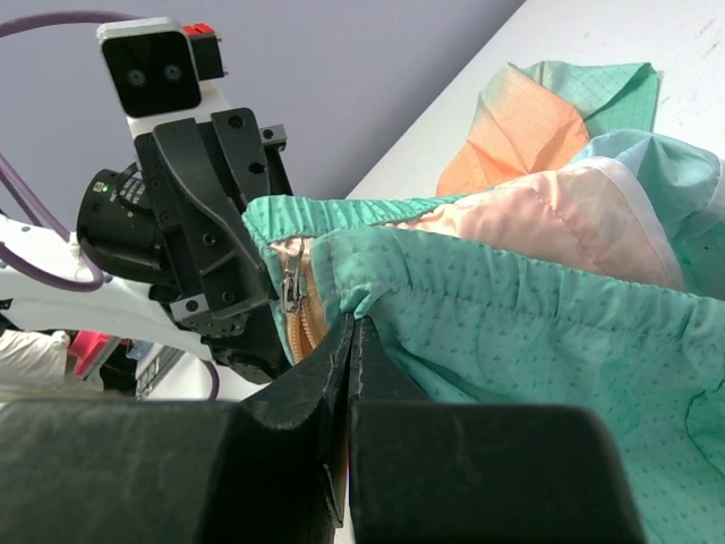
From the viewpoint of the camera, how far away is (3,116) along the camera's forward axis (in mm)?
555

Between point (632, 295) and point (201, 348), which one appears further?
point (201, 348)

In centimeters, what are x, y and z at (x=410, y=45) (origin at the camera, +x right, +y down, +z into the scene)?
(5.6, -32.0, 63.4)

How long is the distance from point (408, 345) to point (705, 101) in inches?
14.42

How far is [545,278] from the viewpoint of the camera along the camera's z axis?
0.510ft

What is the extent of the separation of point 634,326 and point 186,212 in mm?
202

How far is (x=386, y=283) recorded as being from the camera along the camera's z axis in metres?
0.136

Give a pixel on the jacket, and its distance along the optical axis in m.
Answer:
(566,340), 0.160 m

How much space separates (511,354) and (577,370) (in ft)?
0.105

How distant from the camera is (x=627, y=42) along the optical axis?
434 mm

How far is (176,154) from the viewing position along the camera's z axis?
212 mm

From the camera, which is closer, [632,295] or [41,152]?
[632,295]

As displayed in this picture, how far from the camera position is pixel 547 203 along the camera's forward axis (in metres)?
0.178

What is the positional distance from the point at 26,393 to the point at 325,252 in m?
1.668

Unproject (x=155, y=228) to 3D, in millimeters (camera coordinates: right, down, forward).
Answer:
(-140, -27, 287)

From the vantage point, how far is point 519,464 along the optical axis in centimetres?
3.0

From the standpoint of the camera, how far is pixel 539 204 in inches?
6.95

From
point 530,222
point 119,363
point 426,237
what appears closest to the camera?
point 426,237
